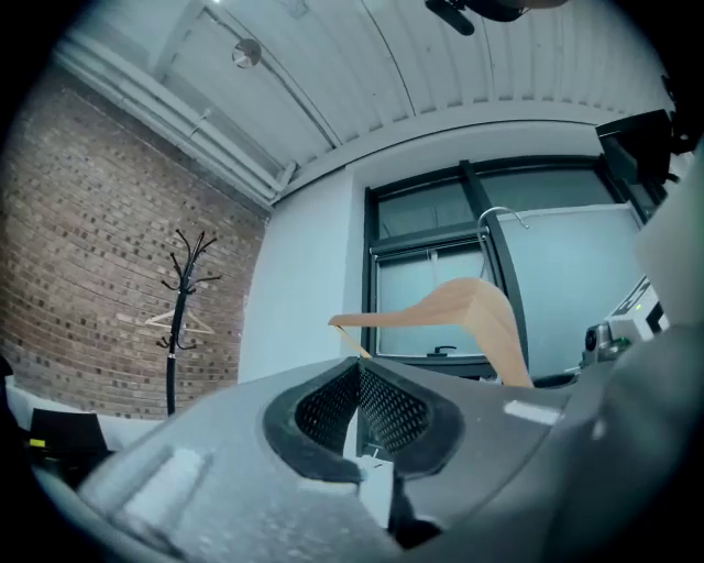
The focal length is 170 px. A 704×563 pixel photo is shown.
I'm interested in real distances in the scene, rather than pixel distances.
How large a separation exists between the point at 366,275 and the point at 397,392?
3.608 ft

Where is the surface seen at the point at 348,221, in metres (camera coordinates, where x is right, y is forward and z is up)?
(-0.040, 1.101, 0.390)

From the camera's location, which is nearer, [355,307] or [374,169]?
[355,307]

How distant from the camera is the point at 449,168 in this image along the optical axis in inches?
45.45

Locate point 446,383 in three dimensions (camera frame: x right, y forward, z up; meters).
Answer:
(0.041, 0.062, -0.047)

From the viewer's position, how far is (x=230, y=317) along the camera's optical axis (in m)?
1.27

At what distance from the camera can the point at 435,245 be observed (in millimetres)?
1020

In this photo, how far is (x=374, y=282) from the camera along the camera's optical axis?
3.810ft

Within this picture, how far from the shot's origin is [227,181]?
4.256 ft

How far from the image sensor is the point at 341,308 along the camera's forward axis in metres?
0.90

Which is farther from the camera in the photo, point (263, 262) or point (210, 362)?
point (263, 262)

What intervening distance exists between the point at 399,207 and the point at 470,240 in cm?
72.1

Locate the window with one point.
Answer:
[413, 280]

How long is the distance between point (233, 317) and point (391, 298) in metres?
1.37

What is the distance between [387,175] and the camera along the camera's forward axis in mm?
1328

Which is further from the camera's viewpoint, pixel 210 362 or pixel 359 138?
pixel 359 138

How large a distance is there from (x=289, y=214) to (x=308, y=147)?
70.6cm

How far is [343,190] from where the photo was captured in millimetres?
1254
